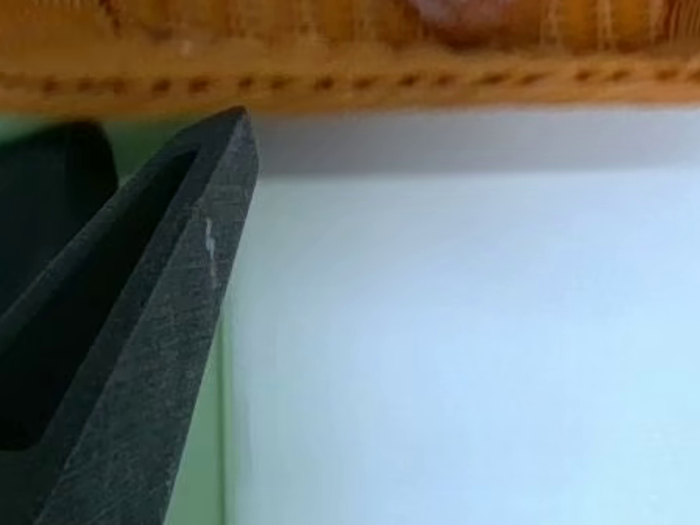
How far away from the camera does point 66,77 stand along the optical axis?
0.323 meters

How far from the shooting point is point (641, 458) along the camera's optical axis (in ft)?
1.251

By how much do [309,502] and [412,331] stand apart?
0.240 feet

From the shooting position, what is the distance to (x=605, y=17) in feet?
1.266

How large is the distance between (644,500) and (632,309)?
0.073m

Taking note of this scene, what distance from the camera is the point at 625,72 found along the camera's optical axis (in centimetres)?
30.6

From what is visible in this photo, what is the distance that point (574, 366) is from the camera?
0.387 m

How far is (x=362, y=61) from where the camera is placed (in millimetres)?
320

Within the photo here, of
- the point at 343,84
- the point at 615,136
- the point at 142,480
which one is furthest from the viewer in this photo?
the point at 615,136

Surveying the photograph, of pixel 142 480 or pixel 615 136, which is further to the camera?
pixel 615 136

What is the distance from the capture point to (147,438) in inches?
3.77

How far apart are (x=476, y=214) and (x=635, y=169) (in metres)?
0.067

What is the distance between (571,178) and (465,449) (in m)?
0.113

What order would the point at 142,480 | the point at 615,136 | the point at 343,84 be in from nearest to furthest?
the point at 142,480
the point at 343,84
the point at 615,136

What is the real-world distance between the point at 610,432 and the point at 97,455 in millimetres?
326

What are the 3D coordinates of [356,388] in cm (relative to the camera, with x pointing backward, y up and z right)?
(-39.4, -4.7, 0.4)

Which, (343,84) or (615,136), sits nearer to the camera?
(343,84)

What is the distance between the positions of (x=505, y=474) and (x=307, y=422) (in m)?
0.077

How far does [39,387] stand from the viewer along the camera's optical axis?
0.301 ft

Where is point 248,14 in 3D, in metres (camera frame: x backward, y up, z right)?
(-0.397, 0.096, -0.037)

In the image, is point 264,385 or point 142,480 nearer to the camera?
point 142,480

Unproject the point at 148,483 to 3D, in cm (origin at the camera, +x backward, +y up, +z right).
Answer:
(-9.6, -1.9, -1.7)

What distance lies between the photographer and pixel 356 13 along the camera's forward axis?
15.48 inches
